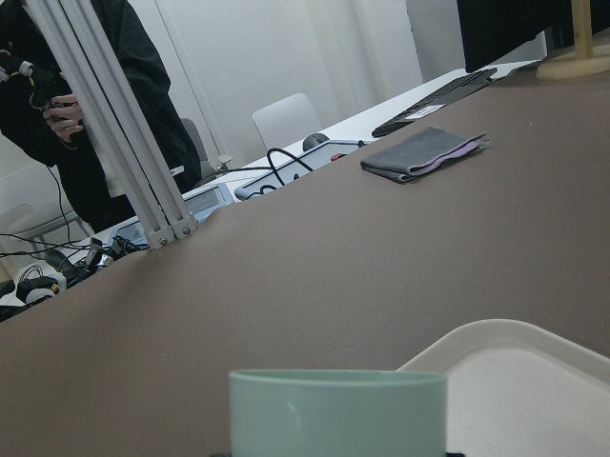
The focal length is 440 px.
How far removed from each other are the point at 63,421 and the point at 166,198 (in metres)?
0.313

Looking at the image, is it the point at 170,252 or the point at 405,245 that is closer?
the point at 405,245

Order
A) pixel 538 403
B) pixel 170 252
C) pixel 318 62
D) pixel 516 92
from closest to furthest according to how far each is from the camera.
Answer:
pixel 538 403
pixel 170 252
pixel 516 92
pixel 318 62

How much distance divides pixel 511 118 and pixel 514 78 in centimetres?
24.4

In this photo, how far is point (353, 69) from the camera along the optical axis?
8.532 feet

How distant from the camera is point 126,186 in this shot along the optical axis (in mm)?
559

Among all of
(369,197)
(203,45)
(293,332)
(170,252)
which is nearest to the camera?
(293,332)

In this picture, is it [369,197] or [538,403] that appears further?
[369,197]

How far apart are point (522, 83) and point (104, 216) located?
48.86 inches

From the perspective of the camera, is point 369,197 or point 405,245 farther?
point 369,197

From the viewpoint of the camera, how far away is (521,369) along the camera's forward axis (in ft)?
0.758

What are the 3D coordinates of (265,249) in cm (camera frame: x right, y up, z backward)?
(-4.3, -2.0, -48.0)

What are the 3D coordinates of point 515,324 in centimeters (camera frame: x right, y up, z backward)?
(11.6, -5.1, -24.5)

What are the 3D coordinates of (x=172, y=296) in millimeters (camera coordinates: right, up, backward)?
(-136, -67, -454)

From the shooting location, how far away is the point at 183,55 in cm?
242.2

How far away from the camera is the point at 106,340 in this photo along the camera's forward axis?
16.47 inches

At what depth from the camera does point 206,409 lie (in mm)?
288

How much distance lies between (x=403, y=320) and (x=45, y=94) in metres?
1.094

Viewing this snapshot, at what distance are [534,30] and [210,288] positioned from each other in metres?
0.913

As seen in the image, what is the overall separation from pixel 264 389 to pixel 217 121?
2605mm

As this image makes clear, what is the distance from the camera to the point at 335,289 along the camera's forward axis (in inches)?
14.38

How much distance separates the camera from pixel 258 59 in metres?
2.586

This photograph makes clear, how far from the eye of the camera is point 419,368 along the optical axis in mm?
243
